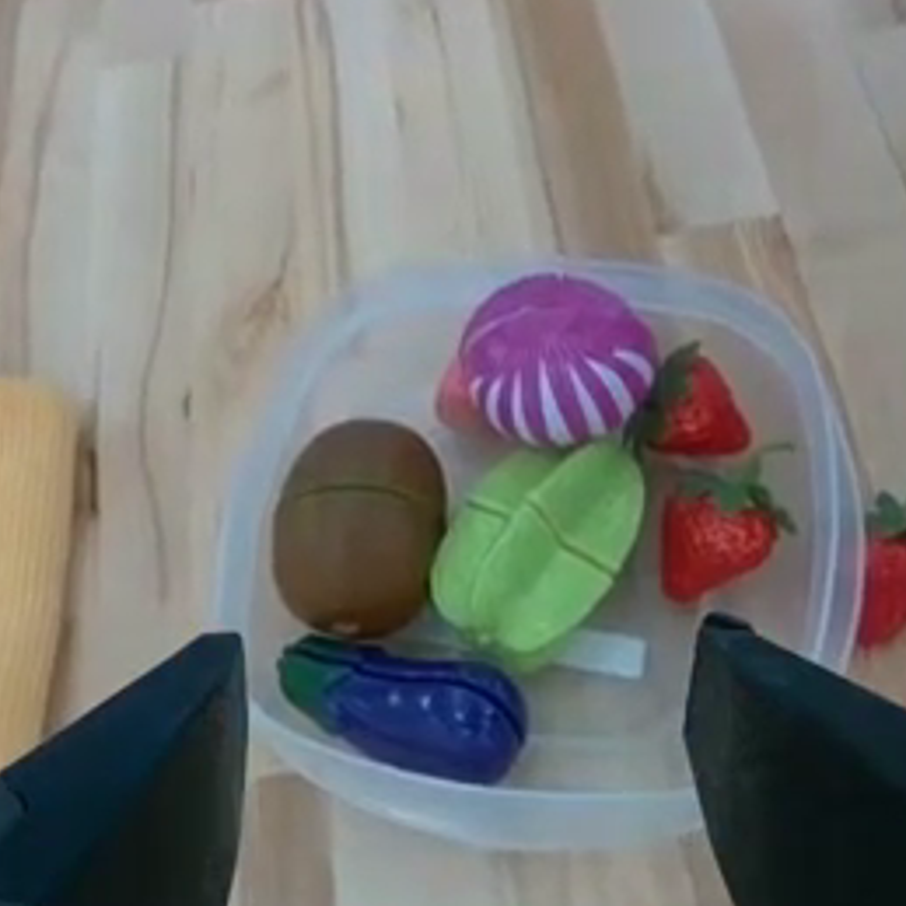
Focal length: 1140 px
> What's the actual width across the brown fruit?
1: 0.012 meters 2: 0.048 meters 3: 0.006 meters 4: 0.024 meters
2
> the depth at the brown fruit?
1: 0.320 meters 2: 0.452 meters
1
